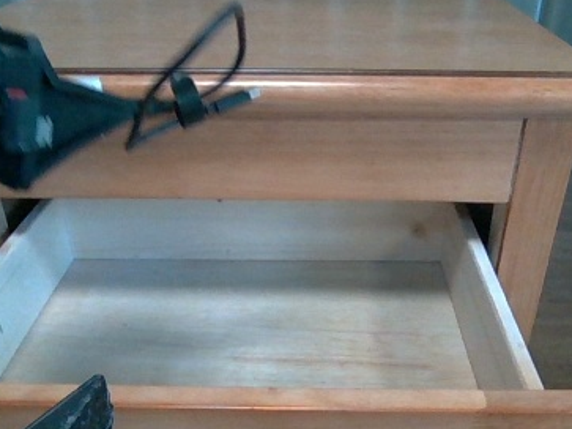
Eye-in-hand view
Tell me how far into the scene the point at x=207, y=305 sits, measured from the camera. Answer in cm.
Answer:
The point at x=207, y=305 sits about 50.3 cm away.
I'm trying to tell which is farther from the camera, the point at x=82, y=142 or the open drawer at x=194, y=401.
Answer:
The point at x=82, y=142 is more distant.
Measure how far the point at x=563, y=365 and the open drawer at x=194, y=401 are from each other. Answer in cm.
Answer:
I'd say 74.4 cm.
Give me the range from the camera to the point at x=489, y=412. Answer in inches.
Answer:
Somewhere near 10.4 in.
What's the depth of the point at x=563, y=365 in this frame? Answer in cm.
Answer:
Maybe 86.1 cm.
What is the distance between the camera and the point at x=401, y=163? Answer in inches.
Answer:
Depth: 16.4 in.
